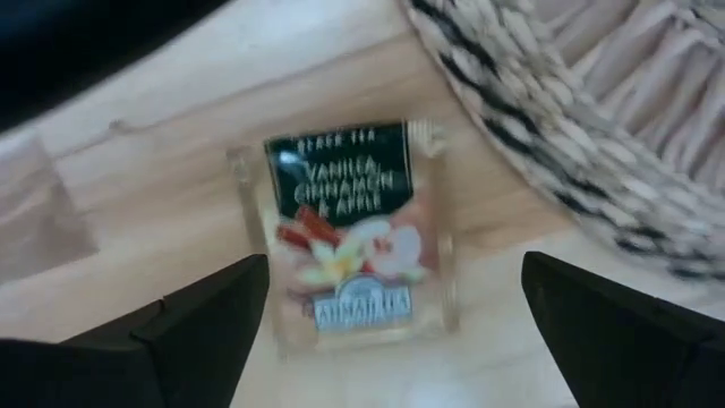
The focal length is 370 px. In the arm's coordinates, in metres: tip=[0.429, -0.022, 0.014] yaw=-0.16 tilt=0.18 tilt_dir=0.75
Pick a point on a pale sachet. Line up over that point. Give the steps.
Pale sachet: at (354, 231)
Where the gripper would land: (388, 251)
Error right in the picture ≈ -0.012 m
Error up in the picture ≈ 0.007 m
Picture right, in the arm's axes = (cos(yaw), sin(yaw)) = (cos(-0.16), sin(-0.16)) = (0.987, -0.159)
Picture up, in the arm's axes = (-sin(yaw), cos(yaw)) = (0.159, 0.987)
Move = error right · picture right + error up · picture up = -0.012 · (0.987, -0.159) + 0.007 · (0.159, 0.987) = (-0.011, 0.009) m
Goal = tip + move = (0.429, -0.022) + (-0.011, 0.009) = (0.418, -0.013) m
Distance to move = √((-0.011)² + 0.009²) = 0.014 m
Already lined up (within 0.02 m)? 0.014 < 0.02, so yes
